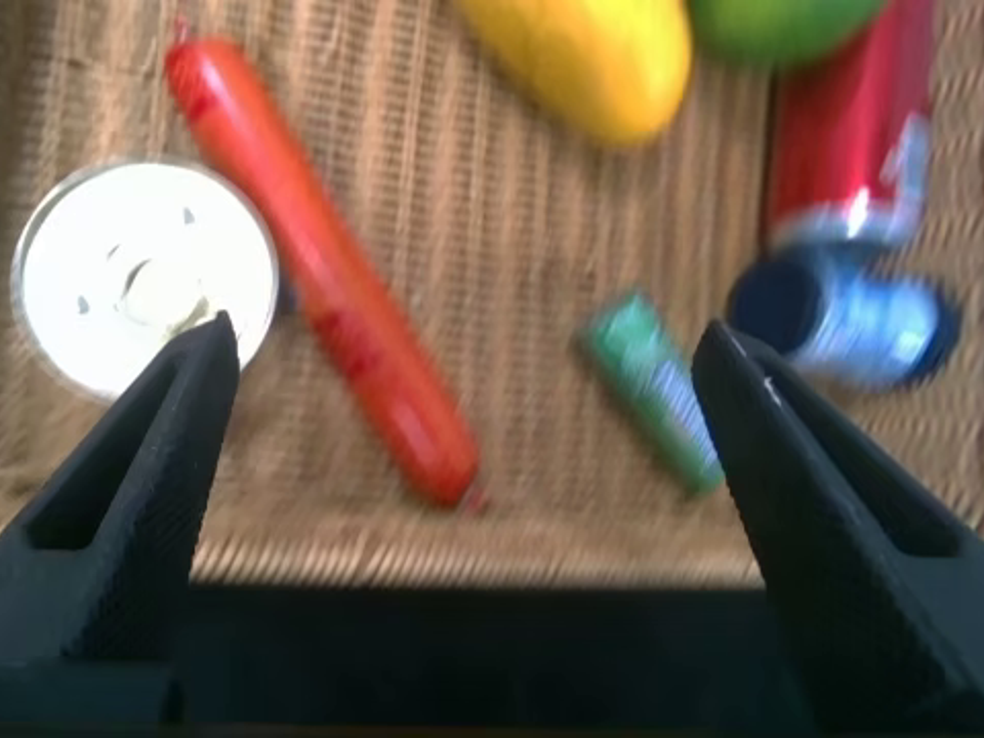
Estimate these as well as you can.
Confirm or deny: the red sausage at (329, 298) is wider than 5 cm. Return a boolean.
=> False
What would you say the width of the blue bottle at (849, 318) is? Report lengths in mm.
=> Around 45 mm.
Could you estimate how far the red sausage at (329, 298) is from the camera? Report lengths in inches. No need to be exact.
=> Around 8 in.
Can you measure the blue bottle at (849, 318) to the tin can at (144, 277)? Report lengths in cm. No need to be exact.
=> Around 25 cm.
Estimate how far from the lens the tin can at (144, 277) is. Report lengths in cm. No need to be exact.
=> Around 18 cm.
